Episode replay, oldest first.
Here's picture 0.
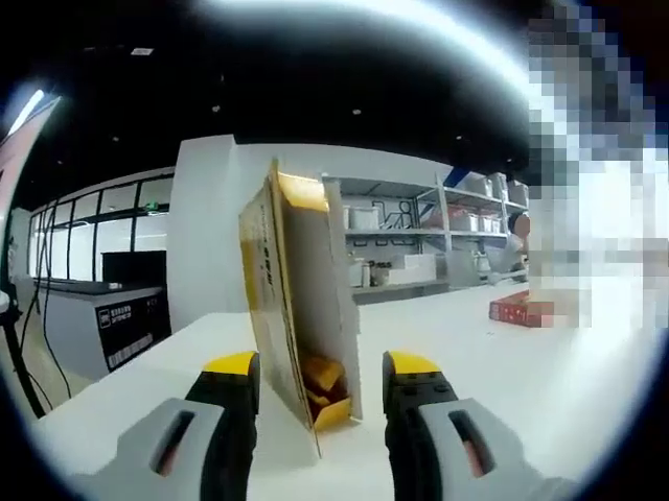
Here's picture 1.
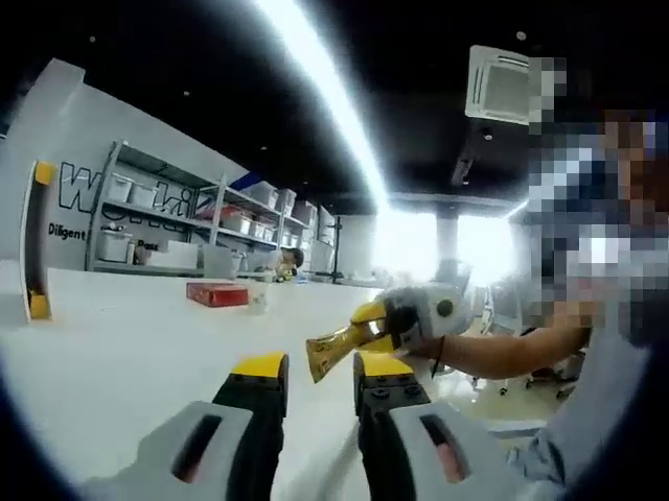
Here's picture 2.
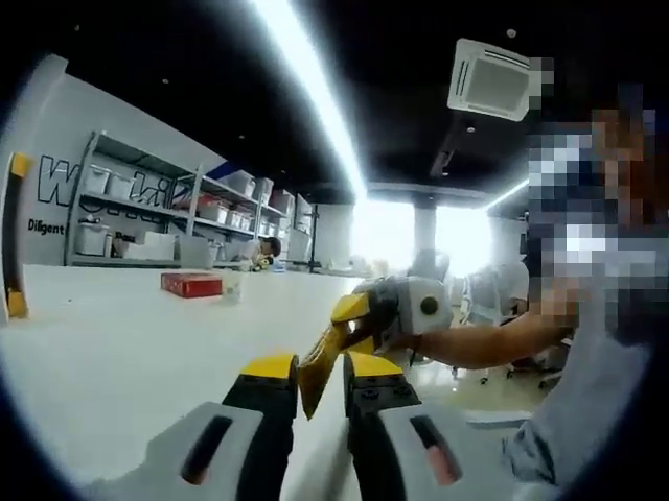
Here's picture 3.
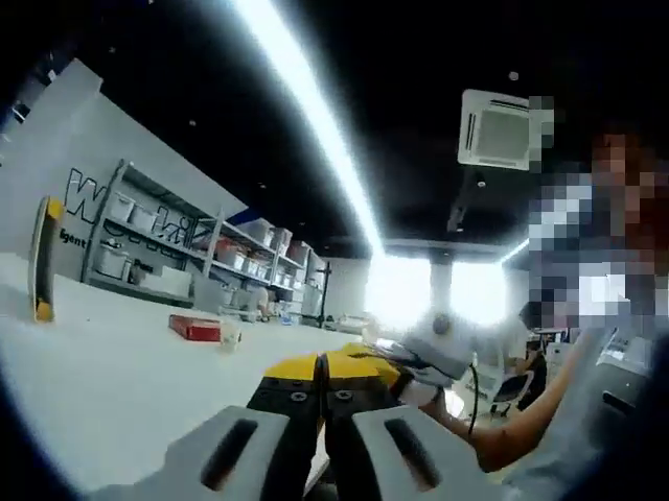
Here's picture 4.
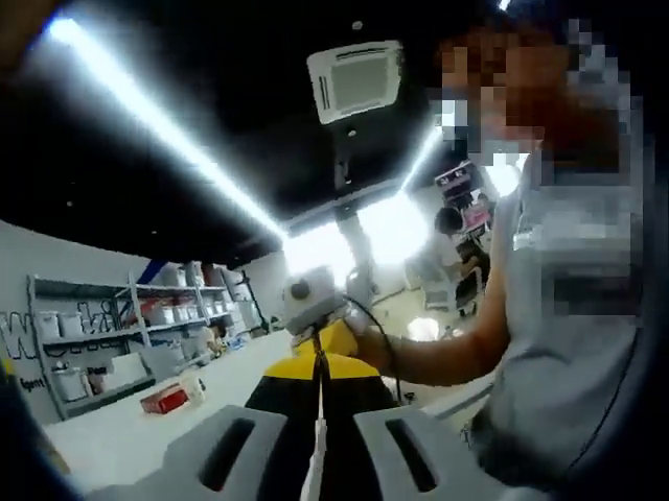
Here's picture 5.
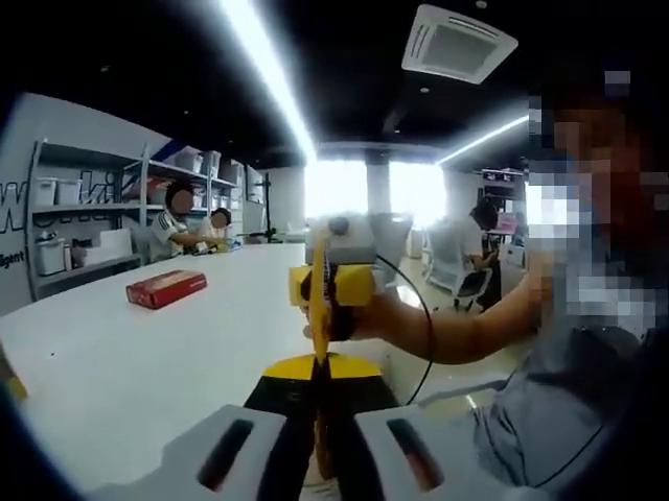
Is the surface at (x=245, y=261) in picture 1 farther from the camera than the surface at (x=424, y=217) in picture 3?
no
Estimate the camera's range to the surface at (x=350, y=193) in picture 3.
roughly 3.04 m
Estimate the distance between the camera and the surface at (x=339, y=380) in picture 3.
roughly 0.08 m
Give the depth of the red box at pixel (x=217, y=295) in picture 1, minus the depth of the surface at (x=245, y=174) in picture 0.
-1.77 m
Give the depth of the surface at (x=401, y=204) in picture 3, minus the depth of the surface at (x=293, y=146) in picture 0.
0.90 m
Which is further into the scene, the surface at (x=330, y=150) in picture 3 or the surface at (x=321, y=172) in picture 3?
the surface at (x=321, y=172) in picture 3
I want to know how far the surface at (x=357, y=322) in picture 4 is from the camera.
roughly 0.23 m
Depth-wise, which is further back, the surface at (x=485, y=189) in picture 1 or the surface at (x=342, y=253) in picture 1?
the surface at (x=342, y=253) in picture 1
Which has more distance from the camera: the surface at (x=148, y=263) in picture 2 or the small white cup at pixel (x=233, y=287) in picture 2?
the surface at (x=148, y=263) in picture 2
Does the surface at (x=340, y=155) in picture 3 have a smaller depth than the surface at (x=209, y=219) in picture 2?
yes
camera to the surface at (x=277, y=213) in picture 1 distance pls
roughly 3.59 m
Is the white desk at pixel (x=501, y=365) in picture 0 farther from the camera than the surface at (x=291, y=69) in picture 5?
no
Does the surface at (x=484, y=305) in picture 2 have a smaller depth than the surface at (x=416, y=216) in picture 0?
yes
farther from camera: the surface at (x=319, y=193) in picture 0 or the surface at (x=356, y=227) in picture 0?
the surface at (x=356, y=227) in picture 0
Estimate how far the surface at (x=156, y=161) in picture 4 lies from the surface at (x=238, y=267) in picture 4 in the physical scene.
roughly 4.10 m
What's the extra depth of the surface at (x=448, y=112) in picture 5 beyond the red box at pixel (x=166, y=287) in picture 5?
roughly 2.22 m
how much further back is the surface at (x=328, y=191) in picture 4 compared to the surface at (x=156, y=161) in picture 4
roughly 2.61 m
